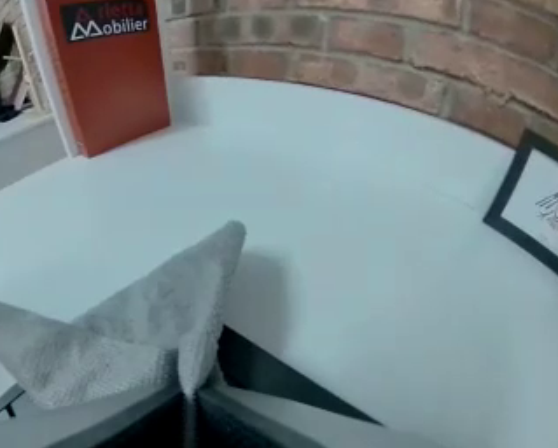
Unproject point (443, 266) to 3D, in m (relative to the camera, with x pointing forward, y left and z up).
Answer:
(0.223, -0.142, -0.033)

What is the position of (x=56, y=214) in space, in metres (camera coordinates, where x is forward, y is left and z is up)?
(0.214, 0.229, 0.017)

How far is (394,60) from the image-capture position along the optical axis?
13.93 inches

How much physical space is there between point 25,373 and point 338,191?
305 millimetres

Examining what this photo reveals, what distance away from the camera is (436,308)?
0.606 ft

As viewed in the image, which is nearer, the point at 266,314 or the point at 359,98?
the point at 266,314

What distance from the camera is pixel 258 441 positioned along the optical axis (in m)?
0.06

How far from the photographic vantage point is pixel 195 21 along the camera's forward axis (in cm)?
44.8

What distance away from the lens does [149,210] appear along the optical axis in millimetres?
233

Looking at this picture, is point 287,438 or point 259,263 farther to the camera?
point 259,263

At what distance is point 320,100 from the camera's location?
35.8 cm

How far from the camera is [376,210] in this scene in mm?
276

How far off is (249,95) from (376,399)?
1.352 ft

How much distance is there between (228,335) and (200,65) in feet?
1.82

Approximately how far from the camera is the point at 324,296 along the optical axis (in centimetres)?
18.0

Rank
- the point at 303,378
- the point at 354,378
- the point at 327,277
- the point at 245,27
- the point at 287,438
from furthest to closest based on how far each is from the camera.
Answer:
the point at 245,27, the point at 327,277, the point at 354,378, the point at 303,378, the point at 287,438

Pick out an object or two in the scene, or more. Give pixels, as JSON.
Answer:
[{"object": "cloth", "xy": [116, 319]}]

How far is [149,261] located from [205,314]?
0.304 ft
